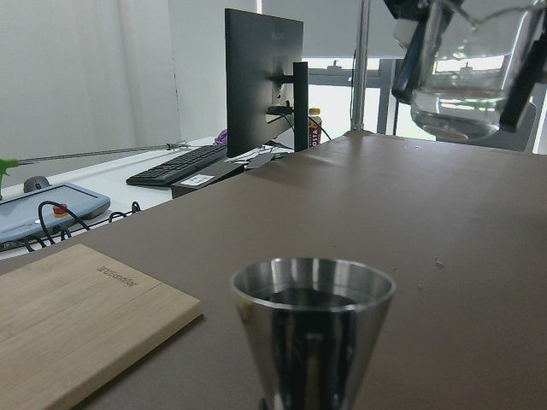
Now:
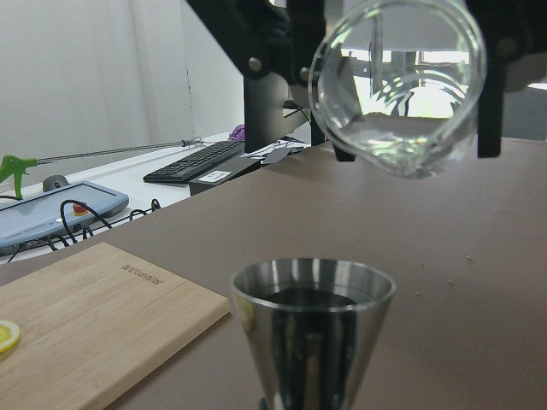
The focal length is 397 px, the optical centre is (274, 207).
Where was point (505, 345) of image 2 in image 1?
[468, 348]
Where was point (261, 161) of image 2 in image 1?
[244, 166]
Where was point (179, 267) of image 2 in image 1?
[155, 270]
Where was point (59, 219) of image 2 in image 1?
[37, 221]
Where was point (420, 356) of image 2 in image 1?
[386, 358]
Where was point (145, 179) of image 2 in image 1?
[128, 182]
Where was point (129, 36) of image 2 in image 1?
[116, 38]
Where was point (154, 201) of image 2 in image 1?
[134, 203]
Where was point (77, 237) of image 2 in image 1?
[55, 239]
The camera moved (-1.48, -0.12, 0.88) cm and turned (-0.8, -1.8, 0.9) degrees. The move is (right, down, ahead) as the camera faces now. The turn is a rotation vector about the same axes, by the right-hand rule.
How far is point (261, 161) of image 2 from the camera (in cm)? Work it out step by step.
Match in image 1: (244, 166)
Lens distortion: small
With the camera's turn undone = (244, 166) rotated by (0.8, 1.8, -0.9) degrees = (256, 161)
Parallax in x = 256 - 261 = -5 px, too small to triangulate
Depth by eye ≈ 114.9 cm
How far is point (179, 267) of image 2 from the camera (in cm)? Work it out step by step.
Match in image 1: (155, 270)
Lens distortion: small
With the camera's turn undone = (155, 270) rotated by (0.8, 1.8, -0.9) degrees = (170, 266)
Parallax in x = 170 - 179 = -9 px, too small to triangulate
Depth by eye ≈ 52.1 cm
